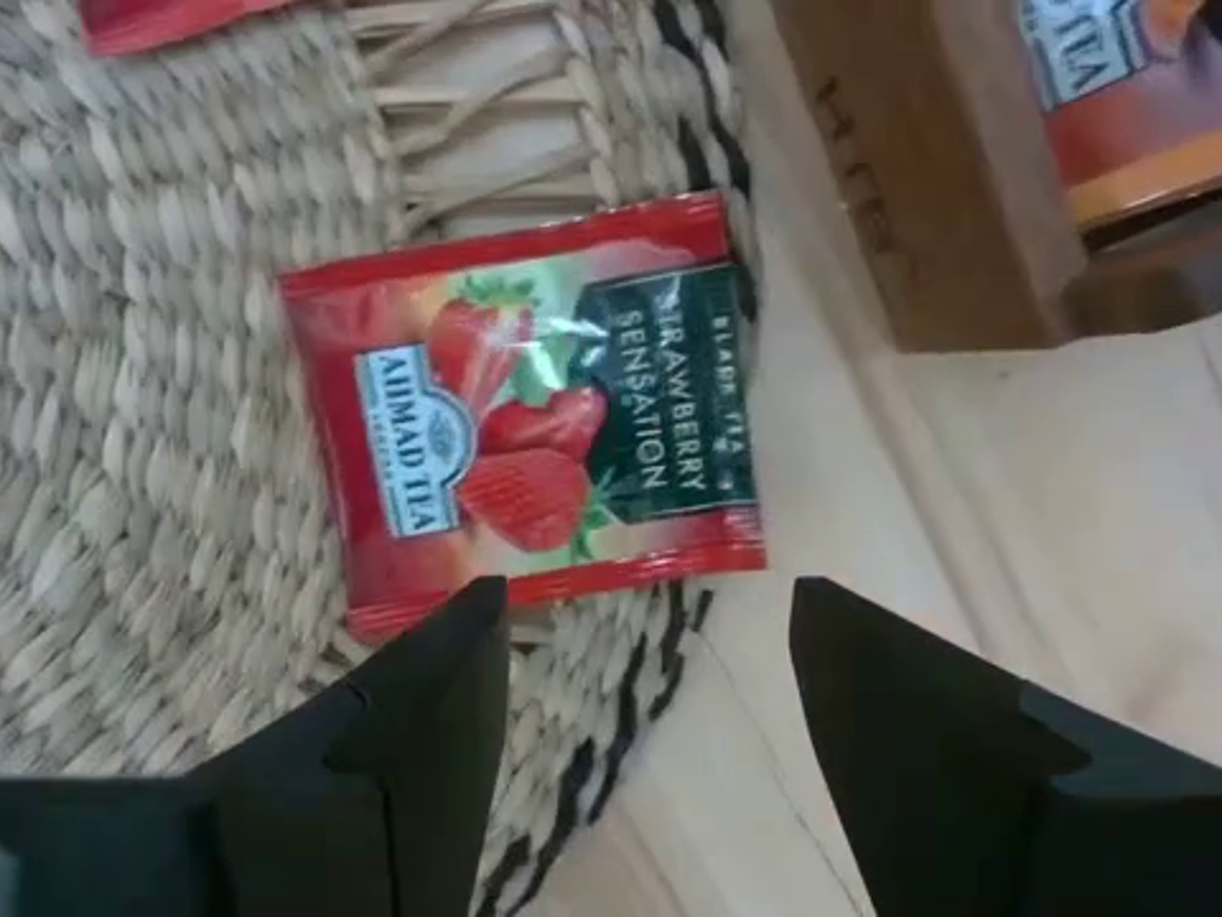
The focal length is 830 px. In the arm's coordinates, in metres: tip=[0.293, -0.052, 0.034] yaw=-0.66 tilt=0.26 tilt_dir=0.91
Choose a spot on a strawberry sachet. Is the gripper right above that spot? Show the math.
Strawberry sachet: at (518, 406)
Spot straight below the gripper: (632, 547)
Gap right in the picture: about -0.020 m
Gap up in the picture: about 0.025 m
Picture right, in the arm's axes = (cos(yaw), sin(yaw)) = (cos(-0.66), sin(-0.66)) = (0.790, -0.613)
Picture up, in the arm's axes = (-sin(yaw), cos(yaw)) = (0.613, 0.790)
Move = gap right * picture right + gap up * picture up = -0.020 * (0.790, -0.613) + 0.025 * (0.613, 0.790) = (0.000, 0.032) m
New position = tip + move = (0.293, -0.052) + (0.000, 0.032) = (0.293, -0.020) m
Distance to move = sqrt(0.000^2 + 0.032^2) = 0.032 m
Lined up (within 0.02 m)? 0.032 >= 0.02, so no
